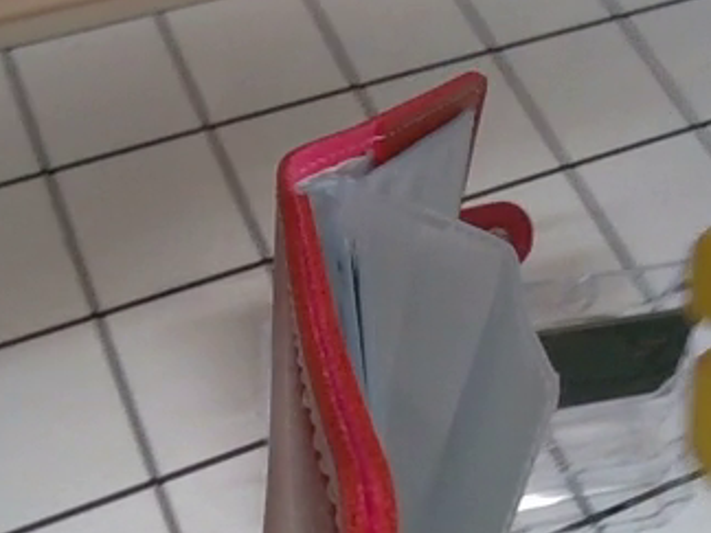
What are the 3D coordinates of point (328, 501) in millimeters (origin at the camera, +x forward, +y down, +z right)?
(69, 19, -2)

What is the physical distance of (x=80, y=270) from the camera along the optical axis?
18.81 inches

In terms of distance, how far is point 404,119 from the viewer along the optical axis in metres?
0.14

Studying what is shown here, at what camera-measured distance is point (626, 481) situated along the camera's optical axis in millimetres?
454

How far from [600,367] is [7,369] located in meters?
0.30

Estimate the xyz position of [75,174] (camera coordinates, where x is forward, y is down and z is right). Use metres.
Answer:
(0.509, -0.053, -0.164)

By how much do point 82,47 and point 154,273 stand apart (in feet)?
0.56

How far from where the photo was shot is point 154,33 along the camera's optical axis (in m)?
0.57

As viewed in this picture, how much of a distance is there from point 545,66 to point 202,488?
0.36m

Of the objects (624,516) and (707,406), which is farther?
(624,516)

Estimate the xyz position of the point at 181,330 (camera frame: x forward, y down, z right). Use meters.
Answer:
(0.467, 0.035, -0.095)

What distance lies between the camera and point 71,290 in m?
0.47

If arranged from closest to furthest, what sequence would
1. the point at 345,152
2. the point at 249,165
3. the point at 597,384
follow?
the point at 345,152 < the point at 597,384 < the point at 249,165

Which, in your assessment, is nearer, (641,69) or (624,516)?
(624,516)

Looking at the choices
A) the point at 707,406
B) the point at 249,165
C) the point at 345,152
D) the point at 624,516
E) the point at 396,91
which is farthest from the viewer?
the point at 396,91

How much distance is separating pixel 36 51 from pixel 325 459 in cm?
54.2

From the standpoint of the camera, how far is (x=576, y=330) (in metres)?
0.39

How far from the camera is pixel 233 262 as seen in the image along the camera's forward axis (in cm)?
49.2

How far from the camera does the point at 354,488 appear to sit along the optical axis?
61 mm

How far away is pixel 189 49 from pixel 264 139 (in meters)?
0.08

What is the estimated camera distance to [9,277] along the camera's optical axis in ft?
1.54

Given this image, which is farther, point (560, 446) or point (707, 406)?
point (560, 446)

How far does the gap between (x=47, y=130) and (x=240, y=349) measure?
185 millimetres
